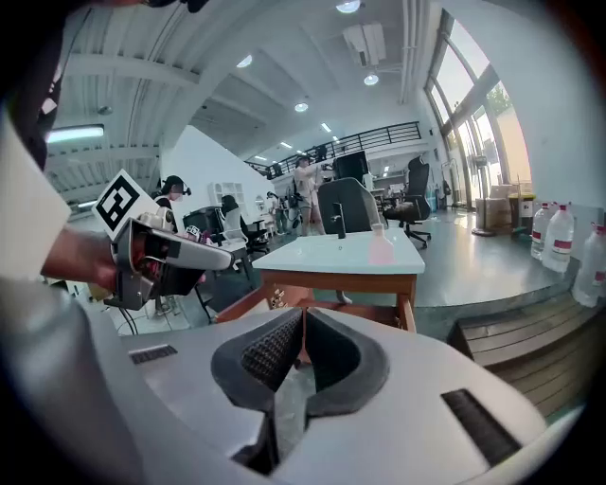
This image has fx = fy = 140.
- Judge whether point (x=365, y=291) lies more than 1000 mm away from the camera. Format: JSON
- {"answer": false}
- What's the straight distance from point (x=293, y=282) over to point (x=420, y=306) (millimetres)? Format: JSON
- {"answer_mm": 778}
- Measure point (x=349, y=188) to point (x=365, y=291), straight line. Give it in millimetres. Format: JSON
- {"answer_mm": 784}
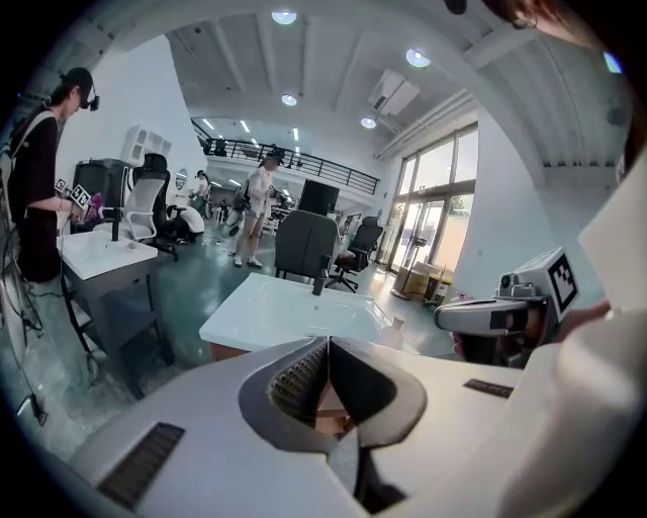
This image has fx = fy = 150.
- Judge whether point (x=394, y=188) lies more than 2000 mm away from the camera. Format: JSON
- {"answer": true}
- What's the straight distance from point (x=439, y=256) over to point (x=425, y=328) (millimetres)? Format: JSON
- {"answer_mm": 2182}
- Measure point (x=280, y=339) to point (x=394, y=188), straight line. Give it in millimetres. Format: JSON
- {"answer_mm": 6022}
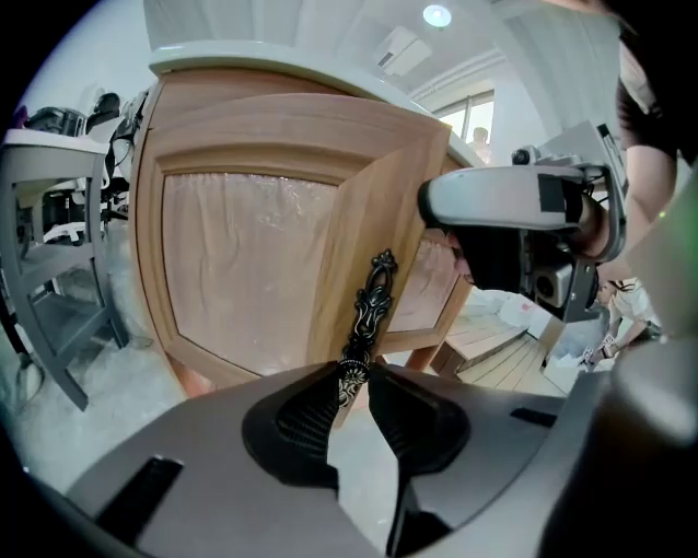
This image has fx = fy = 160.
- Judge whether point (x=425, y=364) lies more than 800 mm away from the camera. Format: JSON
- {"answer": false}
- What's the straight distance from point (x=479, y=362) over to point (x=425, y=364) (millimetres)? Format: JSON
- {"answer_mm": 687}
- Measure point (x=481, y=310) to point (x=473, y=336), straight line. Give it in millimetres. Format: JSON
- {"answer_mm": 607}
